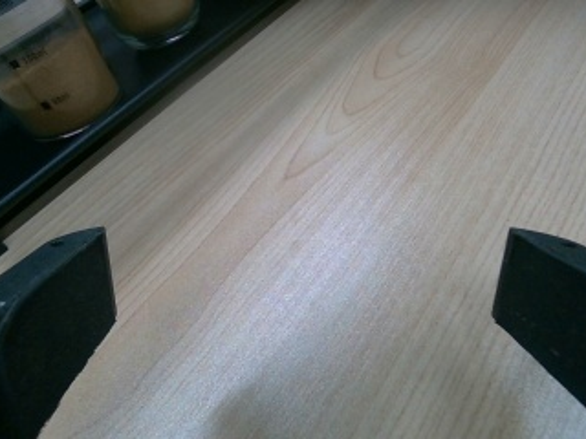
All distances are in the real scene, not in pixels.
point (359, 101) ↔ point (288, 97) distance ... 5.3 centimeters
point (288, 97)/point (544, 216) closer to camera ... point (544, 216)
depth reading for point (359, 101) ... 26.9 centimeters
